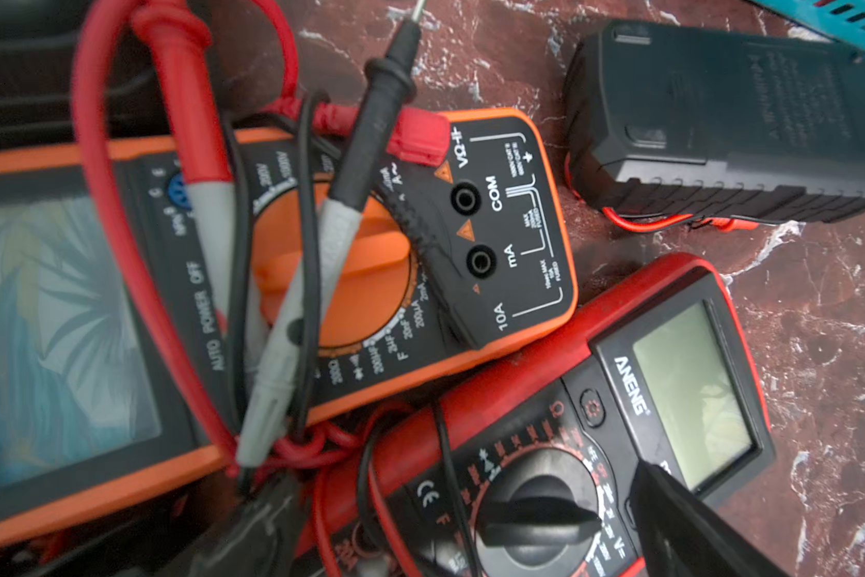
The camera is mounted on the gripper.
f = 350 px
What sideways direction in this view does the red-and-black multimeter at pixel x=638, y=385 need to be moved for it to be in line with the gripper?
Left.

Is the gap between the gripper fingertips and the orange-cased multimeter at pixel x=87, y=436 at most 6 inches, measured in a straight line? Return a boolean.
True

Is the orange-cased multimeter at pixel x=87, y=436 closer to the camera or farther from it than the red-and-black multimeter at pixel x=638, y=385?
Closer.

